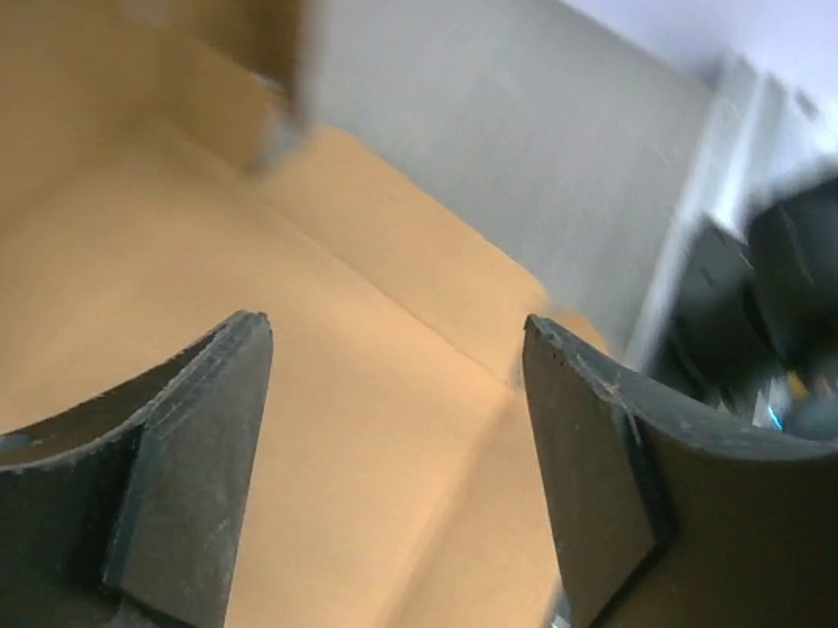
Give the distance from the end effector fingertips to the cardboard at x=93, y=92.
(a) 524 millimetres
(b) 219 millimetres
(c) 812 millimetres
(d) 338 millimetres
b
